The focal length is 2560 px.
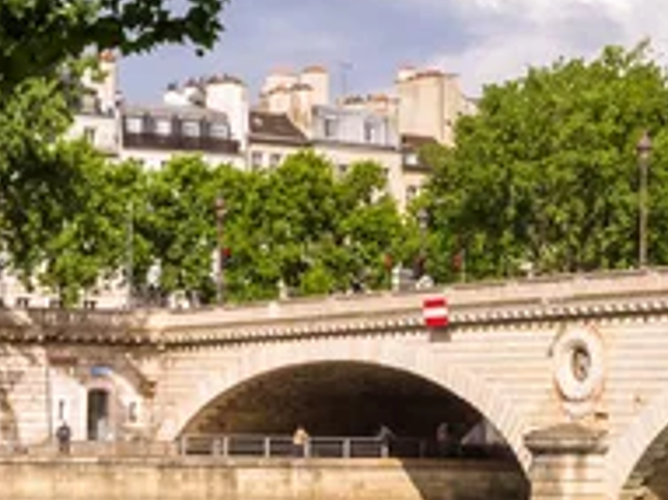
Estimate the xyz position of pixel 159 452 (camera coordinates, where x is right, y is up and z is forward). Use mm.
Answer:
(-3671, -4261, 53870)

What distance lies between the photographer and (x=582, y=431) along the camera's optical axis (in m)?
46.6

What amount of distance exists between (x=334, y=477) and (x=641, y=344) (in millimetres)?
8681

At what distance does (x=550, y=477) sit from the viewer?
154ft

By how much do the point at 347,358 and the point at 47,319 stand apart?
8.92 m

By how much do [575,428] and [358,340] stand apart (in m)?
7.10

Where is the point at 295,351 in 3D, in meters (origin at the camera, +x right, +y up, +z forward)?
(-0.81, -2.15, 54.32)

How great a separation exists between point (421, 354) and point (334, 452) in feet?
30.0

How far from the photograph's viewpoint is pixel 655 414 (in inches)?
1776

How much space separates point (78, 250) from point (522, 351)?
2958cm

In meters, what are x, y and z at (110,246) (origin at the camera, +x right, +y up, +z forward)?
(-6.94, 0.11, 79.59)

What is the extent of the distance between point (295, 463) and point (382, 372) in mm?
4246

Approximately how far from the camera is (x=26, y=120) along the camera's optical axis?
2257 inches

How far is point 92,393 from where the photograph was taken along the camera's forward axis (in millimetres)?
59085

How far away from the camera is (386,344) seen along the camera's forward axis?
170 ft

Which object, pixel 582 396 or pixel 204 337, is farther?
pixel 204 337

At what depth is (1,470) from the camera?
47399 mm

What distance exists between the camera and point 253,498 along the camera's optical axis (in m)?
50.6

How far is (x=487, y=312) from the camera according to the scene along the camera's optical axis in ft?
162

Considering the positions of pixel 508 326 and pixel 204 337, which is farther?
pixel 204 337
